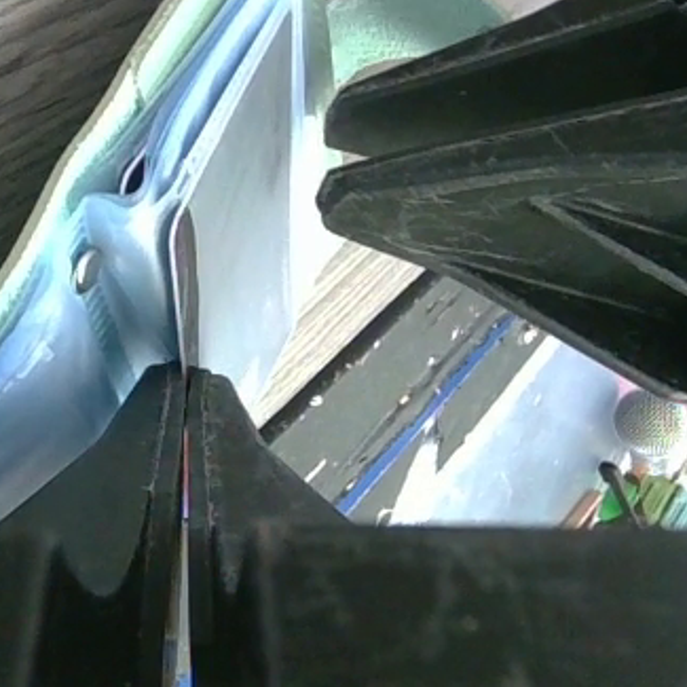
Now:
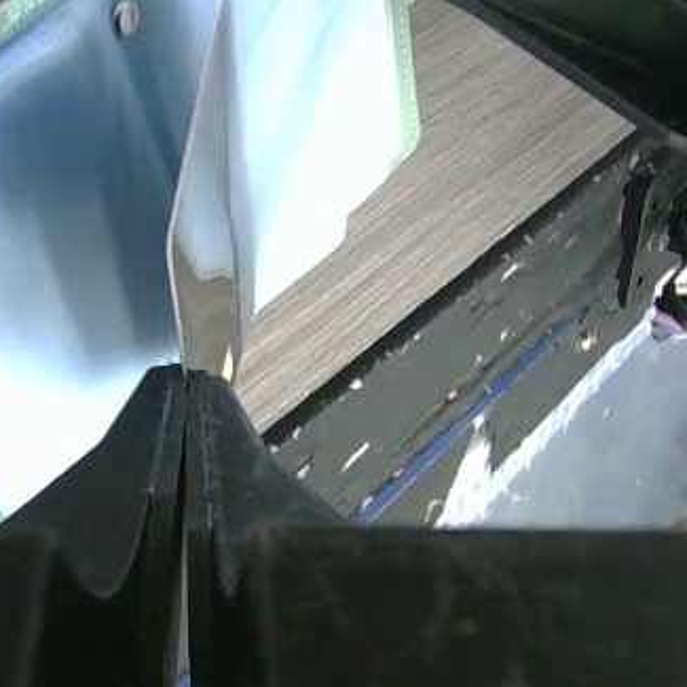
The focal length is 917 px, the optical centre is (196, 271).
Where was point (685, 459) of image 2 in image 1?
[596, 434]
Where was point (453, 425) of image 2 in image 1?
[404, 431]
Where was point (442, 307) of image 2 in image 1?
[401, 311]
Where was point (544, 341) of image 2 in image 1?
[490, 336]
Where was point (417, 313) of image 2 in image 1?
[377, 320]
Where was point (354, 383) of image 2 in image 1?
[314, 400]
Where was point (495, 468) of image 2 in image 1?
[440, 468]
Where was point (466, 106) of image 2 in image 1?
hidden
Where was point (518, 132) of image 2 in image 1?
hidden
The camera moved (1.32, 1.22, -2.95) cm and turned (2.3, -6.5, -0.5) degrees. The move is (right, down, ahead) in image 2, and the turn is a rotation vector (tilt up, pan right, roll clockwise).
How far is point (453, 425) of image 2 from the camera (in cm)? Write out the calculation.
Match in image 1: (404, 431)
Lens distortion: small
With the camera's turn undone = (404, 431) rotated by (-2.3, 6.5, 0.5) degrees = (517, 478)
Disparity in x = 517 - 453 = 64 px
Pixels from centre = 517 - 196 = 321 px
Depth = (focal length * move right - pixels from centre * move ahead) / disparity = (917 * 1.32 - 321 * (-2.95)) / 64 = (1210.44 - (-946.95)) / 64 = 2157.39 / 64 = 33.7 cm
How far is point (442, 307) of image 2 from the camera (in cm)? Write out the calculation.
Match in image 1: (401, 311)
Lens distortion: small
With the camera's turn undone = (401, 311) rotated by (-2.3, 6.5, 0.5) degrees = (514, 352)
Disparity in x = 514 - 442 = 72 px
Pixels from centre = 514 - 196 = 318 px
Depth = (focal length * move right - pixels from centre * move ahead) / disparity = (917 * 1.32 - 318 * (-2.95)) / 72 = (1210.44 - (-938.1)) / 72 = 2148.54 / 72 = 29.8 cm
